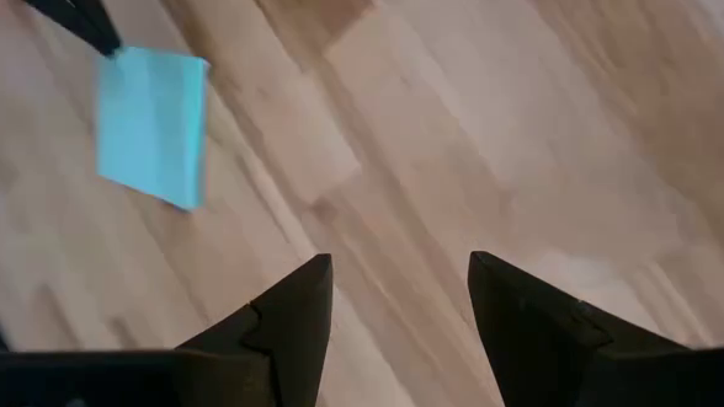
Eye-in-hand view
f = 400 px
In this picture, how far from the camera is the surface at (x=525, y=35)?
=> It's about 13.8 cm away.
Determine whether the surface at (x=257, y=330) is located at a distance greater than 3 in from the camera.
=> no
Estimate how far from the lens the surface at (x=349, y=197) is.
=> The surface at (x=349, y=197) sits about 17.9 cm away.
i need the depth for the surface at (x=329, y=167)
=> 18.0 cm or so.
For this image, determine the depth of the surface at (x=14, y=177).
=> It's roughly 28.9 cm from the lens.
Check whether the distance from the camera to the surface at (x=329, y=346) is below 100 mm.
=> no
